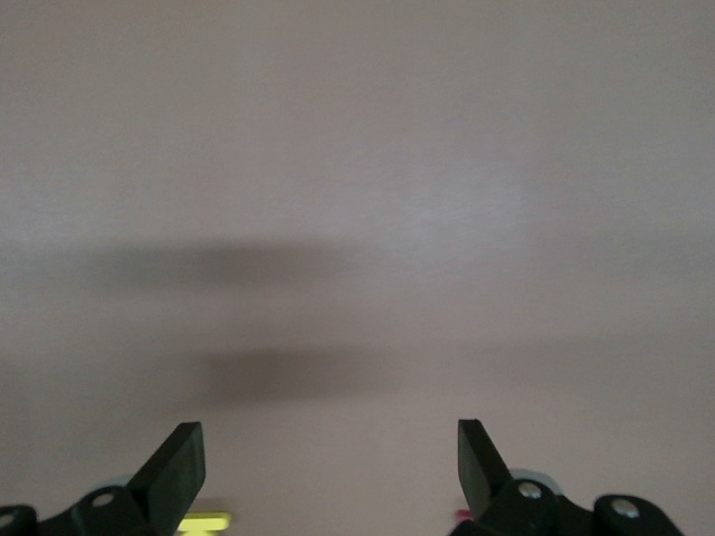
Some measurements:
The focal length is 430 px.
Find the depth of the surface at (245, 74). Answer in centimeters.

Approximately 27.7 centimeters.

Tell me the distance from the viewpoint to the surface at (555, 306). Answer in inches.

Looks like 11.9 inches.

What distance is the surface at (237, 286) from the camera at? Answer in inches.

Approximately 11.4 inches.

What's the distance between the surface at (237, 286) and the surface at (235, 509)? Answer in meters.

Approximately 0.159 meters.

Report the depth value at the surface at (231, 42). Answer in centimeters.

The depth is 27.5 centimeters.

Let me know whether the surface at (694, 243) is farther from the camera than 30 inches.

No.

